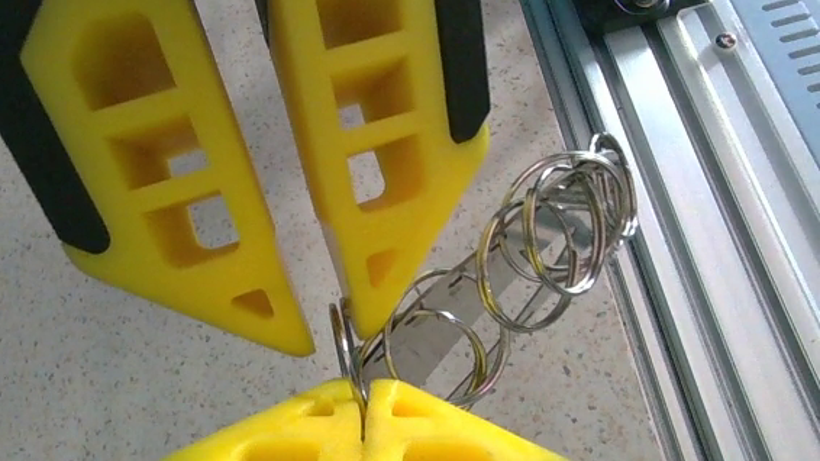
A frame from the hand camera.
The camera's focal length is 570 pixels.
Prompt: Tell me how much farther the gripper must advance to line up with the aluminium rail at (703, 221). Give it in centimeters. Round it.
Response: 19 cm

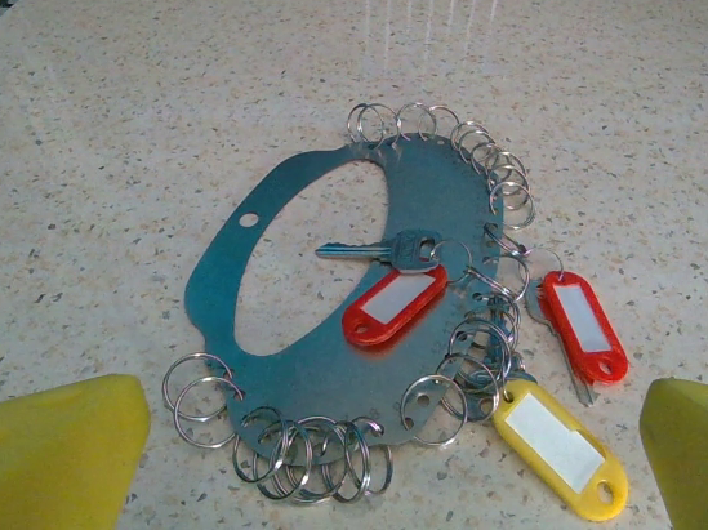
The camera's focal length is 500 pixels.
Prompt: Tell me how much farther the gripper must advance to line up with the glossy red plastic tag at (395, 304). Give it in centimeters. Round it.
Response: 9 cm

